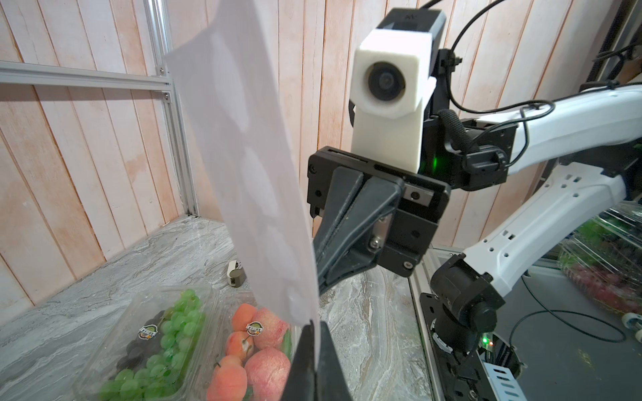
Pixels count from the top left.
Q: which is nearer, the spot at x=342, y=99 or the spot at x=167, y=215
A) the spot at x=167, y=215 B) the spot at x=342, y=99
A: B)
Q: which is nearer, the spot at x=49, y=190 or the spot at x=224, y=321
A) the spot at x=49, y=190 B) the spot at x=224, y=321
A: B)
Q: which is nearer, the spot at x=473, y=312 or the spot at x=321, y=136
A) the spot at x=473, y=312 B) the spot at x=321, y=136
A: A)
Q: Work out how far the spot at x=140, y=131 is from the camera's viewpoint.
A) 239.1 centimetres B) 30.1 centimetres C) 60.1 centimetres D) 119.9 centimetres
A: C)
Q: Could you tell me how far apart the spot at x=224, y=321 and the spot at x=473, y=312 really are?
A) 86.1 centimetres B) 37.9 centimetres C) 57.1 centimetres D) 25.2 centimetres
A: B)
